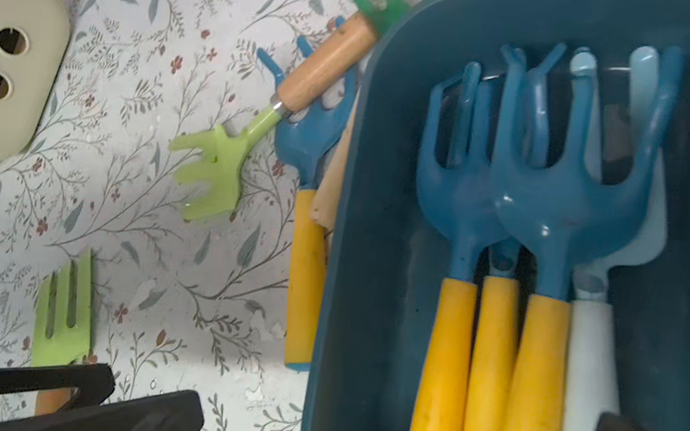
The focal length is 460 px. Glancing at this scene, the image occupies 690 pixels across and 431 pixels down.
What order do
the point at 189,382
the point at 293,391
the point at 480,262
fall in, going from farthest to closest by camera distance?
the point at 189,382, the point at 293,391, the point at 480,262

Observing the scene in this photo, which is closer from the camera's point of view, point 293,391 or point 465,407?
point 465,407

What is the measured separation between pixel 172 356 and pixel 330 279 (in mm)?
195

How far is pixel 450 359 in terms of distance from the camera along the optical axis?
221mm

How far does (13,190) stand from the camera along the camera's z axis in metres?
0.544

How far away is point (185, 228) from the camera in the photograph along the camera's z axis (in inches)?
15.13

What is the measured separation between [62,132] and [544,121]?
503 millimetres

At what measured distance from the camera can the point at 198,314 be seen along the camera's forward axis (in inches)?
13.97

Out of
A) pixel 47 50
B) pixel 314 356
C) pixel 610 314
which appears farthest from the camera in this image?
pixel 47 50

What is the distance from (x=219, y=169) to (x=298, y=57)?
0.333ft

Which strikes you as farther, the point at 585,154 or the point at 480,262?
the point at 480,262

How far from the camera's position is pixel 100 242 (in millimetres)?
439

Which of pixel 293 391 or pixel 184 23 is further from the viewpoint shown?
pixel 184 23

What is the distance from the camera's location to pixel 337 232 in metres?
0.225

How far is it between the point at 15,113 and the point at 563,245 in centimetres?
56.2

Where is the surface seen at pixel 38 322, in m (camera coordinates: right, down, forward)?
(-0.275, 0.088, 0.455)

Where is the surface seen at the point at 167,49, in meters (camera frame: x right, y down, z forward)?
(-0.169, -0.152, 0.457)

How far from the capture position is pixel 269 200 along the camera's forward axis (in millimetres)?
344

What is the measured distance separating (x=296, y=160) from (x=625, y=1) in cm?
21.6

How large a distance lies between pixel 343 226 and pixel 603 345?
12.3cm

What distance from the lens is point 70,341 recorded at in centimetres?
42.2

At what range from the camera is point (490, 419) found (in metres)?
0.208

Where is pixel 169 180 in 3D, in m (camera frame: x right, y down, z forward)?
(-0.146, -0.029, 0.408)
